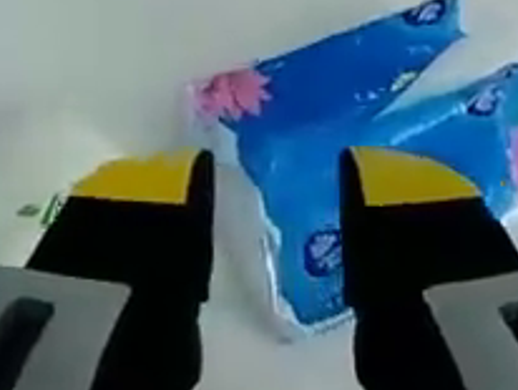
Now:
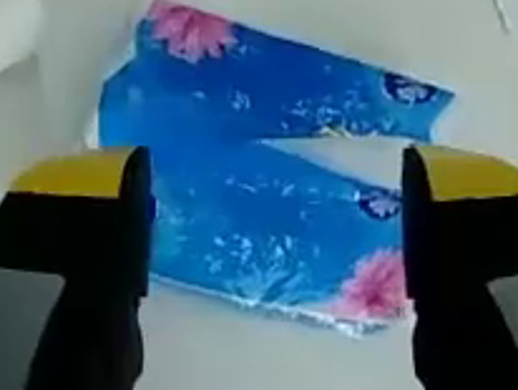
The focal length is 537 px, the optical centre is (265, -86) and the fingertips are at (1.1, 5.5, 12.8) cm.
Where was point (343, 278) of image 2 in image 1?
[506, 167]
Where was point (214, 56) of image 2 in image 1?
[267, 98]
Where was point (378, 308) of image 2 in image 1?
out of view
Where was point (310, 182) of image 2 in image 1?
[428, 115]
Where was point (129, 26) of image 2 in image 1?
[192, 124]
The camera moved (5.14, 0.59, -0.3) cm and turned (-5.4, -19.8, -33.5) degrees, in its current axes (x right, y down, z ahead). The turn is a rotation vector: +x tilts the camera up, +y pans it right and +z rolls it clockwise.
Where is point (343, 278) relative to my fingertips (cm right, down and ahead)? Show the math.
Same point in image 1: (506, 167)
Lens distortion: large, but it has little effect on this depth
Corrected for the turn = (506, 167) rotated by (5.4, 19.8, 33.5) degrees = (534, 305)
Parallax in x = 534 − 343 = 191 px
Pixels from centre = 534 − 265 = 269 px
Depth = (focal length × move right − pixels from centre × move ahead) ÷ parallax = (537 × 5.14 − 269 × (-0.3)) ÷ 191 = (2760.18 − (-80.7)) ÷ 191 = 2840.88 ÷ 191 = 14.9 cm
Right of the camera ≈ 2.6 cm
Down from the camera ≈ 12.3 cm
Offset = (right, down, depth) − fingertips = (2.6, 12.3, 14.9) − (1.1, 5.5, 12.8) = (1.5, 6.8, 2.1) cm
Would the fingertips close on that exact spot? no
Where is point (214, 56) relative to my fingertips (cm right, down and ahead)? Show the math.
Same point in image 1: (267, 98)
Lens distortion: small
Corrected for the turn = (267, 98) rotated by (5.4, 19.8, 33.5) degrees = (356, 73)
Parallax in x = 356 − 214 = 142 px
Pixels from centre = 356 − 265 = 91 px
Depth = (focal length × move right − pixels from centre × move ahead) ÷ parallax = (537 × 5.14 − 91 × (-0.3)) ÷ 142 = (2760.18 − (-27.3)) ÷ 142 = 2787.48 ÷ 142 = 19.6 cm
Right of the camera = (x − centre x) × depth ÷ focal length = (214 − 265) × 19.6 ÷ 537 = -1.9 cm
Down from the camera = (y − centre y) × depth ÷ focal length = (56 − (-86)) × 19.6 ÷ 537 = 5.2 cm
Offset = (right, down, depth) − fingertips = (-1.9, 5.2, 19.6) − (1.1, 5.5, 12.8) = (-3.0, -0.3, 6.8) cm
Would the fingertips close on that exact spot? no
